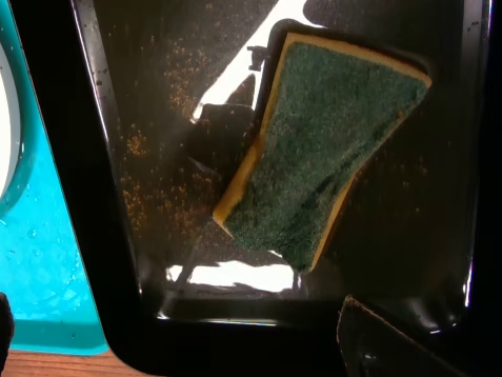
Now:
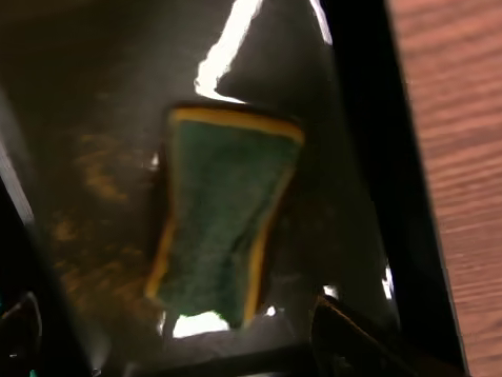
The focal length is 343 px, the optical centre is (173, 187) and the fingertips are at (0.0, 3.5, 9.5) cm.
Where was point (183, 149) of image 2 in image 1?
[294, 71]
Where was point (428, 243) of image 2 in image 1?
out of view
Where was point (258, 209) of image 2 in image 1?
[356, 152]
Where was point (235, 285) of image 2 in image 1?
[311, 228]
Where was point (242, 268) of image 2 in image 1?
[324, 211]
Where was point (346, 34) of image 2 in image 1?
out of view
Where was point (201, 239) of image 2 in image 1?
[291, 171]
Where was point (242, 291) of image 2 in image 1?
[318, 234]
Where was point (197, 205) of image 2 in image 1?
[294, 136]
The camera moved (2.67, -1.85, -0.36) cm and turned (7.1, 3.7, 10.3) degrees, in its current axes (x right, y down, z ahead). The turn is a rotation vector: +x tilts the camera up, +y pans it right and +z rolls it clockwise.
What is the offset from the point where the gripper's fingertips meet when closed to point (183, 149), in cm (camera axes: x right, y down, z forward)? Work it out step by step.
Match in image 1: (294, 71)
Lens distortion: small
With the camera's turn undone = (294, 71) rotated by (-7.1, -3.7, -10.3) degrees = (248, 102)
Disparity in x = 248 - 183 = 65 px
Pixels from centre = 248 - 173 = 75 px
Depth = (focal length × move right - pixels from centre × move ahead) / disparity = (343 × 2.67 - 75 × (-0.36)) / 65 = (915.81 - (-27)) / 65 = 942.81 / 65 = 14.5 cm
Right of the camera = (x - centre x) × depth / focal length = (183 - 173) × 14.5 / 343 = 0.4 cm
Down from the camera = (y - centre y) × depth / focal length = (149 - 187) × 14.5 / 343 = -1.6 cm
From the fingertips = (right, down, depth) - fingertips = (0.4, -1.6, 14.5) - (0.0, 3.5, 9.5) = (0.4, -5.1, 5.0) cm
Between the fingers? no
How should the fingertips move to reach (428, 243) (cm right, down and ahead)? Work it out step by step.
Match in image 1: out of view, so can't triangulate
Estimated depth ≈ 12.6 cm
Right of the camera = (x - centre x) × depth / focal length = (428 - 173) × 12.6 / 343 = 9.4 cm
Down from the camera = (y - centre y) × depth / focal length = (243 - 187) × 12.6 / 343 = 2.1 cm
From the fingertips = (right, down, depth) - fingertips = (9.4, 2.1, 12.6) - (0.0, 3.5, 9.5) = (9.4, -1.4, 3.1) cm
Between the fingers? no
